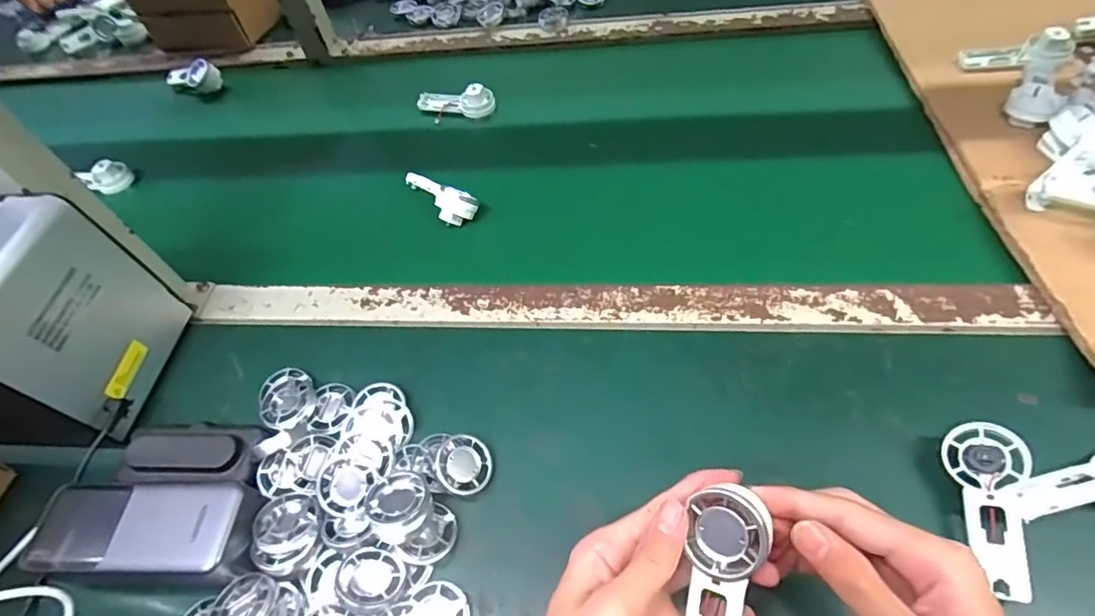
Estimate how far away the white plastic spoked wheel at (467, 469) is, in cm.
37.0
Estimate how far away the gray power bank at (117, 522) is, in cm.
35.0
